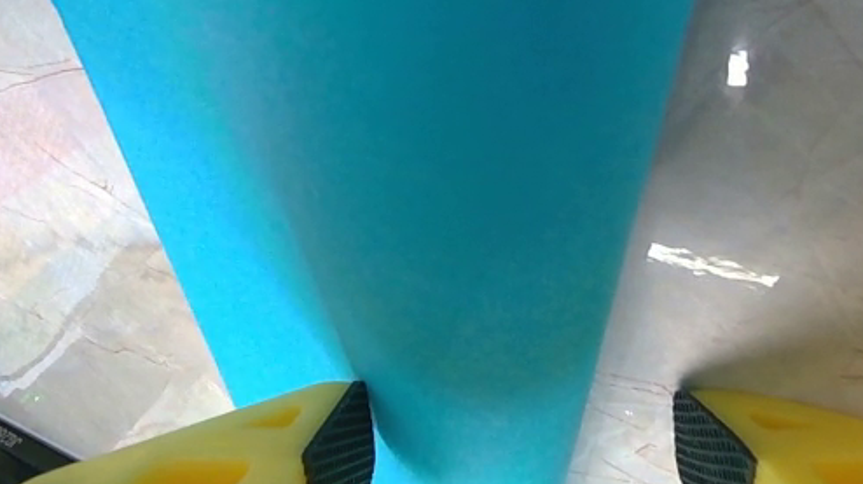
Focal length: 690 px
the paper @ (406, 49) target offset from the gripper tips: Left: 1.2 cm, up: 5.2 cm and back: 0.3 cm.
